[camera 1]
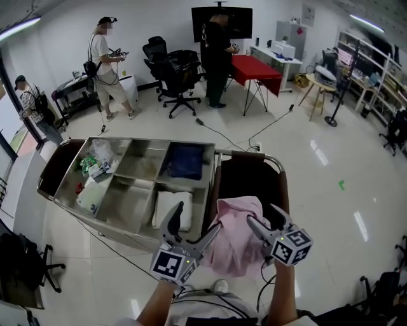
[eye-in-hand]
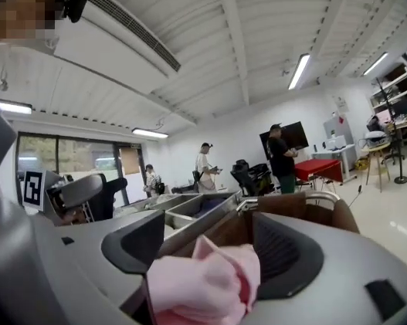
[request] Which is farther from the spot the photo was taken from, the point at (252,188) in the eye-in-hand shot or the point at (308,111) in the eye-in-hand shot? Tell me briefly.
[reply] The more distant is the point at (308,111) in the eye-in-hand shot.
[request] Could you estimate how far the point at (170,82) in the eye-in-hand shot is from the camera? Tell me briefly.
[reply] The point at (170,82) in the eye-in-hand shot sits about 1.87 m away.
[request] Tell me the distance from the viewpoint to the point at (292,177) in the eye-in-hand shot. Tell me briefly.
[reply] Estimated at 1.82 m.
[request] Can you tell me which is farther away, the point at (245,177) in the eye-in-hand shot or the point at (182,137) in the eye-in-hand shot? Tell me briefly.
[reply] Probably the point at (182,137) in the eye-in-hand shot.
